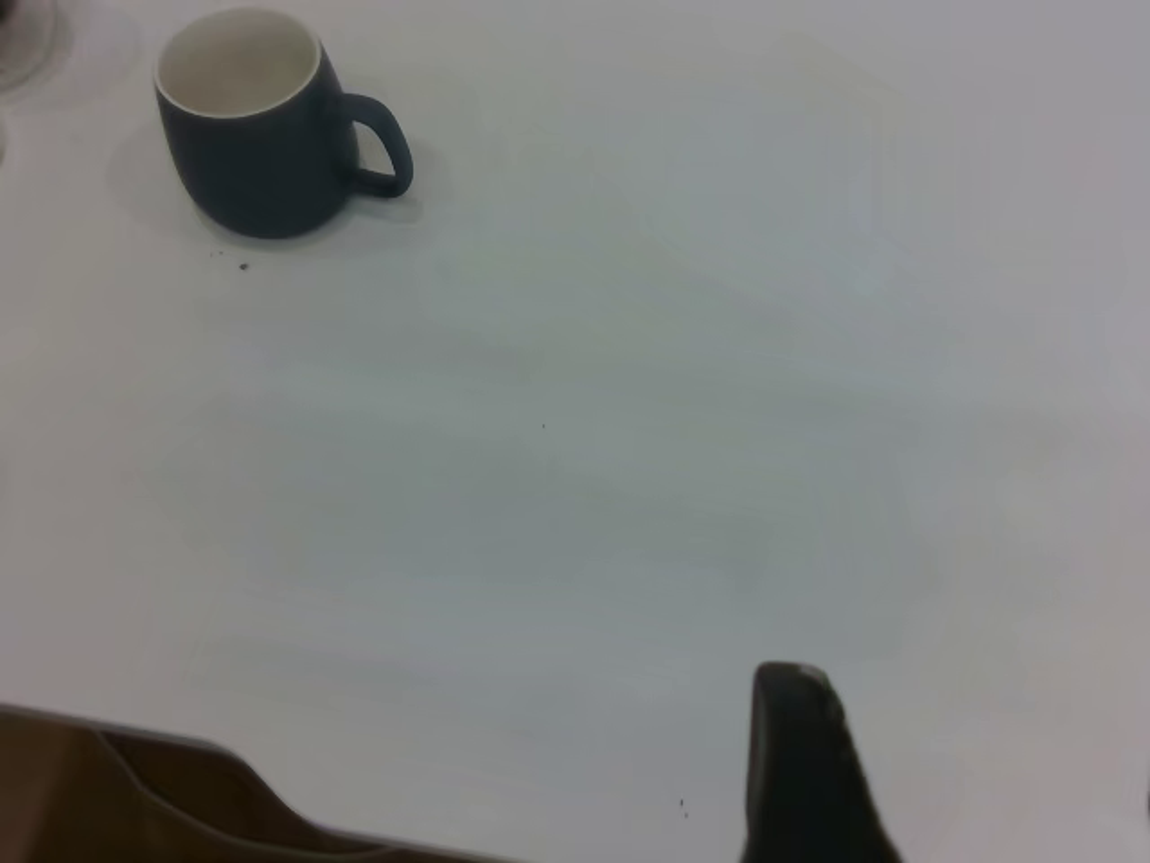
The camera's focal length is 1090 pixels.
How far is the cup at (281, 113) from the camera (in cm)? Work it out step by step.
Physical span: about 9.0 cm
Edges: (173, 156), (341, 91)
Apparent span = sqrt((341 - 173)^2 + (156 - 91)^2) = 180 px
Distance = focal length * physical span / apparent span = 1090 * 9.0 / 180 = 54.5 cm
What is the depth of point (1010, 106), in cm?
62.4
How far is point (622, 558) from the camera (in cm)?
49.5
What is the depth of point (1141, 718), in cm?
45.7
